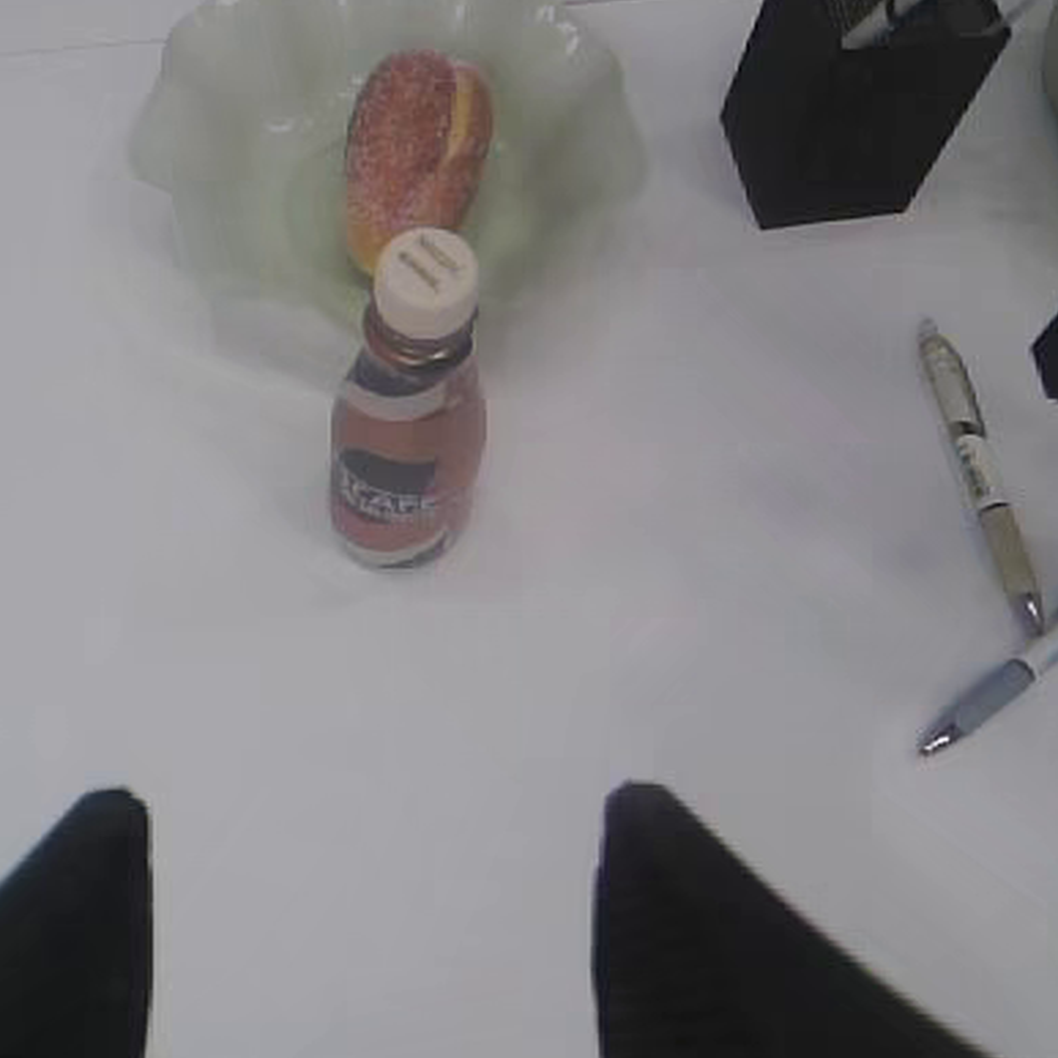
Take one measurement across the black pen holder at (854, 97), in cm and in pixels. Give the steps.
True size ≈ 9.5 cm
Edge pixels: (753, 32), (962, 114)
Apparent size = √((962 - 753)² + (114 - 32)²) = 225 px
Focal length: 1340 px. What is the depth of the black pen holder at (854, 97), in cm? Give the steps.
Depth = focal length · true size / apparent size = 1340 · 9.5 / 225 = 56.6 cm
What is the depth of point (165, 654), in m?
0.53
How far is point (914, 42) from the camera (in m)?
0.53
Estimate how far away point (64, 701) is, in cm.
51.9
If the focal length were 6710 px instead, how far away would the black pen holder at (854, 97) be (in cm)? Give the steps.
Depth = focal length · true size / apparent size = 6710 · 9.5 / 225 = 283.3 cm
